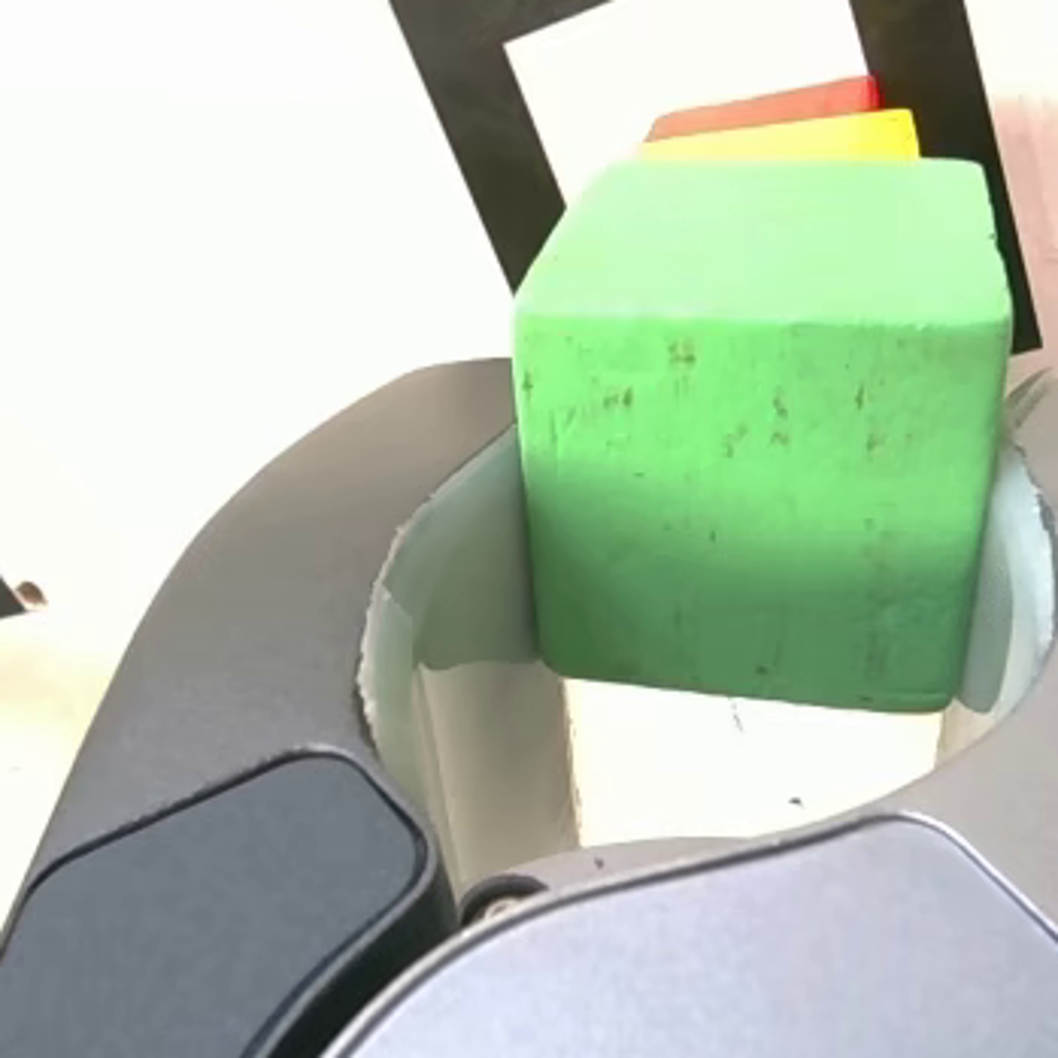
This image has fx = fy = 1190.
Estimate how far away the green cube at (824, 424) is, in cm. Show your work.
Real size ~ 3.8 cm
Edge pixels: (516, 394), (998, 442)
Size in the image = sqrt((998 - 516)**2 + (442 - 394)**2) = 484 px
Distance from the camera = focal length * real size / size in the image = 1190 * 3.8 / 484 = 9.3 cm
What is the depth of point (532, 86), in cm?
22.5
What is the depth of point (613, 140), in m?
0.227
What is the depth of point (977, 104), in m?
0.210
